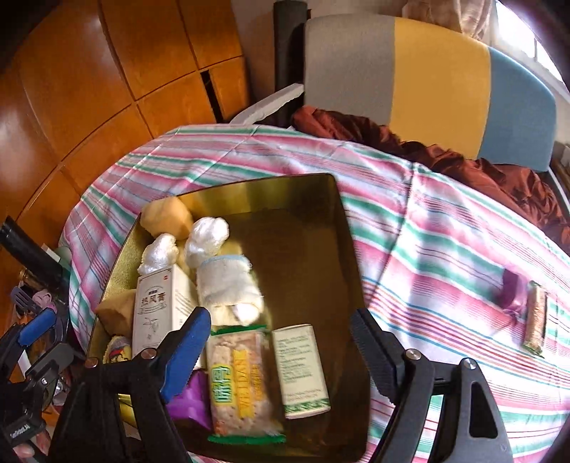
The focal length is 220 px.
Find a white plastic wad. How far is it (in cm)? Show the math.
Position in the image: (207, 237)
Opposite edges: (187, 265), (219, 217)
Size in the image = √((219 − 187)² + (265 − 217)²) = 58 px
Physical size ≈ 6.9 cm
Depth = focal length × physical size / size in the image = 220 × 6.9 / 58 = 26.2 cm
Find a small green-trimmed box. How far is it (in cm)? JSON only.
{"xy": [303, 370], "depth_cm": 14.1}
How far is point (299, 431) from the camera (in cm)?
13.8
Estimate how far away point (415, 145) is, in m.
0.325
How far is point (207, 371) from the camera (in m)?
0.172
